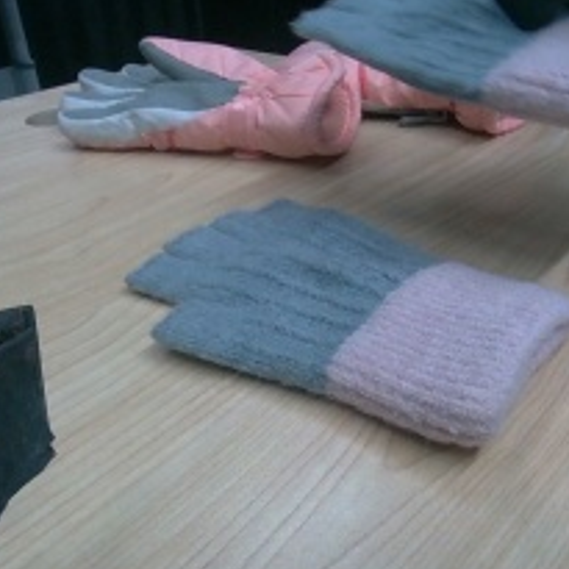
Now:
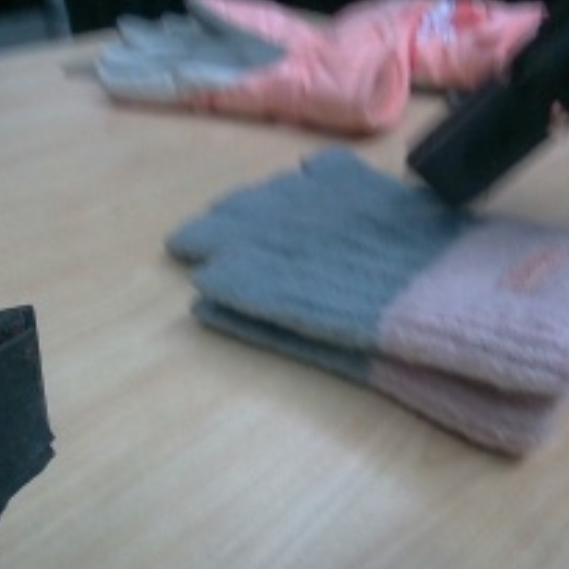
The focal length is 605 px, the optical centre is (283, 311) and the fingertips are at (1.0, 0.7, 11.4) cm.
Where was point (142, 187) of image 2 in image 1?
[106, 226]
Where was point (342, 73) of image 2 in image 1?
[294, 105]
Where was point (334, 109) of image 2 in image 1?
[289, 140]
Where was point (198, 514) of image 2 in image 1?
[165, 536]
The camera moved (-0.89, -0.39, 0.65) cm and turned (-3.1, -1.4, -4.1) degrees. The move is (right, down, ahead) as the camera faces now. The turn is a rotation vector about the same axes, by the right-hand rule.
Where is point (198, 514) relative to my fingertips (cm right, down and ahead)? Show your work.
Match in image 1: (165, 536)
Lens distortion: small
With the camera's turn undone = (165, 536) rotated by (3.1, 1.4, 4.1) degrees = (168, 490)
Disparity in x = 168 − 198 = -30 px
Pixels from centre = 168 − 283 = -115 px
Depth = (focal length × move right − pixels from centre × move ahead) ÷ disparity = (605 × (-0.89) − (-115) × 0.65) ÷ (-30) = (-538.45 − (-74.75)) ÷ (-30) = -463.7 ÷ (-30) = 15.5 cm
Right of the camera = (x − centre x) × depth ÷ focal length = (198 − 283) × 15.5 ÷ 605 = -2.2 cm
Down from the camera = (y − centre y) × depth ÷ focal length = (514 − 311) × 15.5 ÷ 605 = 5.2 cm
Offset = (right, down, depth) − fingertips = (-2.2, 5.2, 15.5) − (1.0, 0.7, 11.4) = (-3.2, 4.5, 4.1) cm
If I closed now, would that point be between the fingertips? no
